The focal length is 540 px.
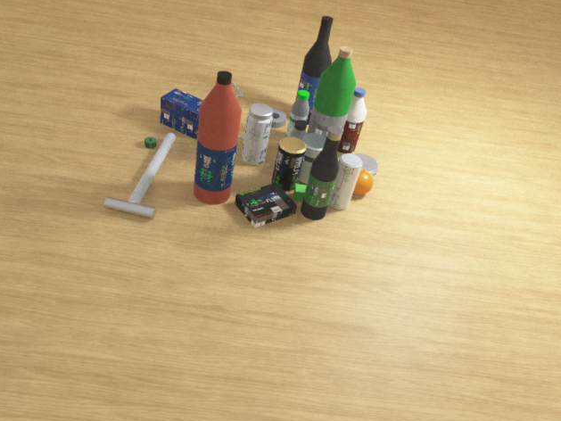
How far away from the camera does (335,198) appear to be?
1.30 m

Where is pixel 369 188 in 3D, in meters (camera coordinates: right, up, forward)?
(0.218, 0.054, 1.349)

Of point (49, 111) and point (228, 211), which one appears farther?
point (49, 111)

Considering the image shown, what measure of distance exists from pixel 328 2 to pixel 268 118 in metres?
1.28

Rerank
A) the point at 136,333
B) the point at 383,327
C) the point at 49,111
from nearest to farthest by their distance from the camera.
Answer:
the point at 136,333, the point at 383,327, the point at 49,111

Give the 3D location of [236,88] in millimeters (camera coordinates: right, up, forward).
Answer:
(-135, 377, 1675)

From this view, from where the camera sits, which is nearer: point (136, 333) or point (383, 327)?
point (136, 333)

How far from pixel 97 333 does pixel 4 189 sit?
455 millimetres

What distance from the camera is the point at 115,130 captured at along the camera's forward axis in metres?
1.41

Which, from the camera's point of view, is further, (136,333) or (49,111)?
(49,111)

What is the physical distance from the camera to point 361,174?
134.2cm

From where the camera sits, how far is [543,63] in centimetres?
221.2

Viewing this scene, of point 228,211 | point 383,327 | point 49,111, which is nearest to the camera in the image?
point 383,327

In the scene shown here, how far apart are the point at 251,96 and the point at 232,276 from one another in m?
0.73

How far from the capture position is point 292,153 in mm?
1260

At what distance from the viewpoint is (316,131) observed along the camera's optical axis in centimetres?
137.6

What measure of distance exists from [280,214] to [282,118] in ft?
1.36

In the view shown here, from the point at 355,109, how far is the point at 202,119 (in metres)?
0.45

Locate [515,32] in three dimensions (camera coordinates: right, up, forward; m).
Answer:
(1.019, 0.775, 2.431)

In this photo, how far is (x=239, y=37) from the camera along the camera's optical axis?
196.4 centimetres

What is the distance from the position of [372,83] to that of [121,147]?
90.5 centimetres

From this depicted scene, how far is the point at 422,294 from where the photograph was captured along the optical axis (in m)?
1.16

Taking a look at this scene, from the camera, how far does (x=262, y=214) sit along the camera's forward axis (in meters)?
1.21
